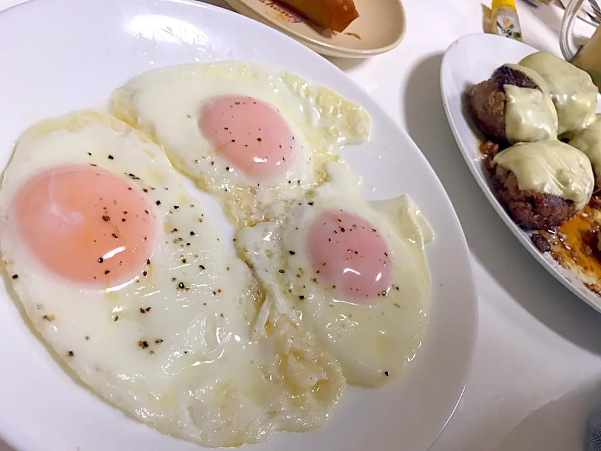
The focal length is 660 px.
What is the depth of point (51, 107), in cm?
22.5
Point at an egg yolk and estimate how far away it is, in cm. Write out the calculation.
Location: (86, 224)
Edge pixels: (17, 194), (149, 253)
Size in the image = √((149 − 17)² + (253 − 194)²) = 145 px
Physical size ≈ 4.5 cm
Depth = focal length × physical size ÷ size in the image = 660 × 4.5 ÷ 145 = 20.5 cm
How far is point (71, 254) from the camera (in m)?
0.20
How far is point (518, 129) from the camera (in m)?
0.31
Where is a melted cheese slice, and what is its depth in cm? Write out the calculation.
Location: (550, 170)
Edge pixels: (499, 152), (594, 185)
Size in the image = √((594 − 499)² + (185 − 152)²) = 101 px
Physical size ≈ 4.5 cm
Depth = focal length × physical size ÷ size in the image = 660 × 4.5 ÷ 101 = 29.4 cm
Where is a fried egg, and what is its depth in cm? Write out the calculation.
Location: (242, 129)
Edge pixels: (113, 103), (364, 140)
Size in the image = √((364 − 113)² + (140 − 103)²) = 254 px
Physical size ≈ 9.7 cm
Depth = focal length × physical size ÷ size in the image = 660 × 9.7 ÷ 254 = 25.2 cm
